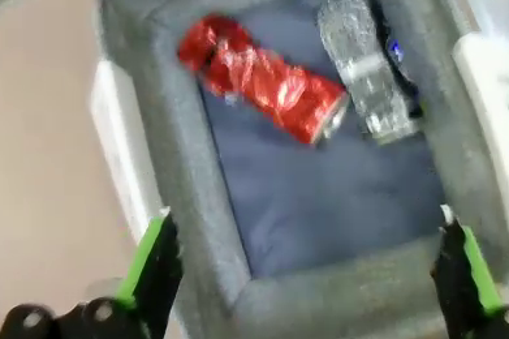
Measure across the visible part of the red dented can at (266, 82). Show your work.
True size ≈ 13.1 cm
Edges: (187, 34), (338, 126)
Apparent size = sqrt((338 - 187)^2 + (126 - 34)^2) = 177 px
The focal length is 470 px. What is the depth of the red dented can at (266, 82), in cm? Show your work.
Depth = focal length * true size / apparent size = 470 * 13.1 / 177 = 34.8 cm
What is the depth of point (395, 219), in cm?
34.1
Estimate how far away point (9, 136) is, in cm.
42.7
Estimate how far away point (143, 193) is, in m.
0.29
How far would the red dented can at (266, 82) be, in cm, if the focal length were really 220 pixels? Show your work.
Depth = focal length * true size / apparent size = 220 * 13.1 / 177 = 16.3 cm
